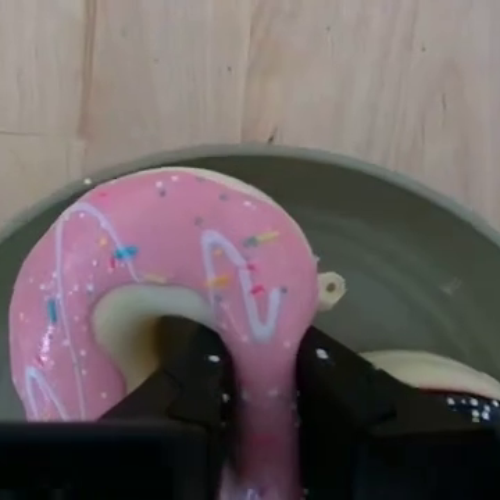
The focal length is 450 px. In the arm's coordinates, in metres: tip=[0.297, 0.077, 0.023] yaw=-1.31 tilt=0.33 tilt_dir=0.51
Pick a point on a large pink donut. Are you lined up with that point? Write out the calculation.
Large pink donut: at (167, 228)
Where the gripper would land: (251, 328)
Offset right in the image ≈ -0.017 m
Offset up in the image ≈ 0.023 m
Image right, in the arm's axes = (cos(yaw), sin(yaw)) = (cos(-1.31), sin(-1.31)) = (0.258, -0.966)
Image up, in the arm's axes = (-sin(yaw), cos(yaw)) = (0.966, 0.258)
Move = offset right · image right + offset up · image up = -0.017 · (0.258, -0.966) + 0.023 · (0.966, 0.258) = (0.018, 0.022) m
Target = tip + move = (0.297, 0.077) + (0.018, 0.022) = (0.315, 0.099) m
Length of the move = √(0.018² + 0.022²) = 0.028 m
Lined up (within 0.02 m)? 0.028 ≥ 0.02, so no
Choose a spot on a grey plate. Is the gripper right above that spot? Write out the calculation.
Grey plate: at (450, 296)
Where the gripper would land: (251, 328)
Offset right in the image ≈ 0.058 m
Offset up in the image ≈ 0.004 m
Image right, in the arm's axes = (cos(yaw), sin(yaw)) = (cos(-1.31), sin(-1.31)) = (0.258, -0.966)
Image up, in the arm's axes = (-sin(yaw), cos(yaw)) = (0.966, 0.258)
Move = offset right · image right + offset up · image up = 0.058 · (0.258, -0.966) + 0.004 · (0.966, 0.258) = (0.019, -0.055) m
Target = tip + move = (0.297, 0.077) + (0.019, -0.055) = (0.316, 0.022) m
Length of the move = √(0.019² + (-0.055)²) = 0.058 m
Lined up (within 0.02 m)? 0.058 ≥ 0.02, so no
